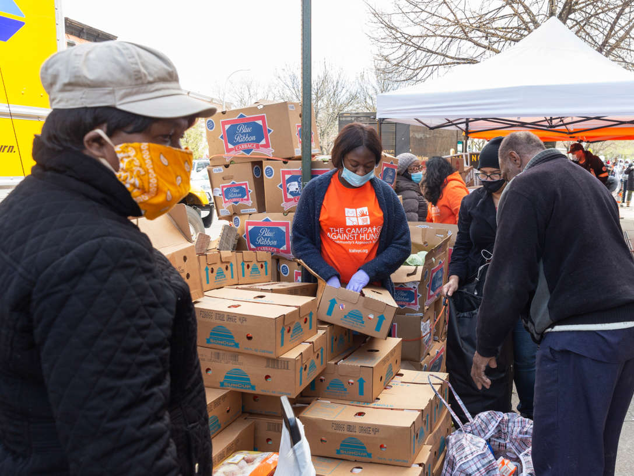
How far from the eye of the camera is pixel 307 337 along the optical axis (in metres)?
2.76

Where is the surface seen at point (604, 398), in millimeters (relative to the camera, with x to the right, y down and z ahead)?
(1147, 637, 2128)

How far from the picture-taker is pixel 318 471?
250 centimetres

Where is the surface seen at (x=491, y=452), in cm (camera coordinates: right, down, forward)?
(90, 110, 274)

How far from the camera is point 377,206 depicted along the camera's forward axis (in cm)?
331

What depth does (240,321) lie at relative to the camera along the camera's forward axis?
2.56 metres

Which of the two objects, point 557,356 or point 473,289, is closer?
point 557,356

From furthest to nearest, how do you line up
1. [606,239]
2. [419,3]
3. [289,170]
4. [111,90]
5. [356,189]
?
[419,3], [289,170], [356,189], [606,239], [111,90]

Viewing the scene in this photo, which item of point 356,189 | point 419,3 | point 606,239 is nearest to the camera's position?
point 606,239

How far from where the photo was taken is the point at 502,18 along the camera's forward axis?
13293 mm

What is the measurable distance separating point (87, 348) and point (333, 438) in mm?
1893

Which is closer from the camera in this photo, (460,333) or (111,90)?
(111,90)

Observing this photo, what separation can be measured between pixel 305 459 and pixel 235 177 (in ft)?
10.6

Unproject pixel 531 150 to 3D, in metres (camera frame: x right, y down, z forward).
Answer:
(1.03, -0.42, 2.57)

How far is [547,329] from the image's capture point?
88.8 inches

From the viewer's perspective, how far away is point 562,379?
2180mm

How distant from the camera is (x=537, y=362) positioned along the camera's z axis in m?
2.30

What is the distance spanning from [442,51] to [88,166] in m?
14.4

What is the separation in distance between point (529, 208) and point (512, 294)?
0.37 metres

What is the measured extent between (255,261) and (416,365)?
4.50 ft

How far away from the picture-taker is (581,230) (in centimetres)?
215

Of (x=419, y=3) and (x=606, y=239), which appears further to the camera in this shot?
(x=419, y=3)

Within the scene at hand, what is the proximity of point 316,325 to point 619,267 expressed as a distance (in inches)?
57.4
